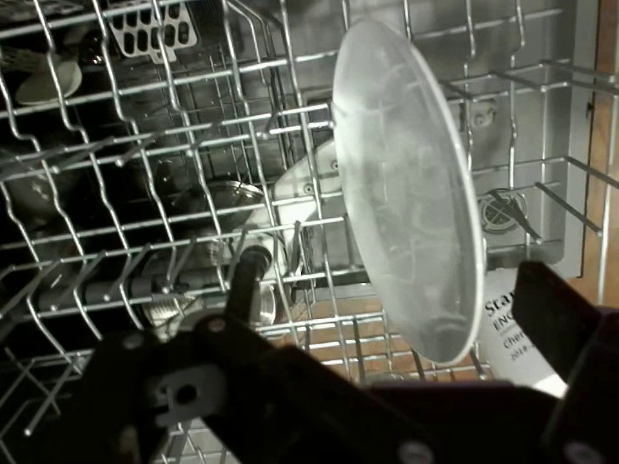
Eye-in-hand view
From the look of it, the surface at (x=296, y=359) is 9.4 cm from the camera.
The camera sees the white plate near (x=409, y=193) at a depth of 27.7 cm.
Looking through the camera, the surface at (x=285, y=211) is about 40.8 cm away.
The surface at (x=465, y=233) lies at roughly 20.3 cm from the camera.
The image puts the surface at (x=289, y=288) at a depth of 42.8 cm.
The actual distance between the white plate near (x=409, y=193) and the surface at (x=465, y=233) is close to 7.8 cm.
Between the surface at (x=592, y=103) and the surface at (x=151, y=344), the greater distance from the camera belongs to the surface at (x=592, y=103).
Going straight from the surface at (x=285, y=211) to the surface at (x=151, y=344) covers 30.4 cm.
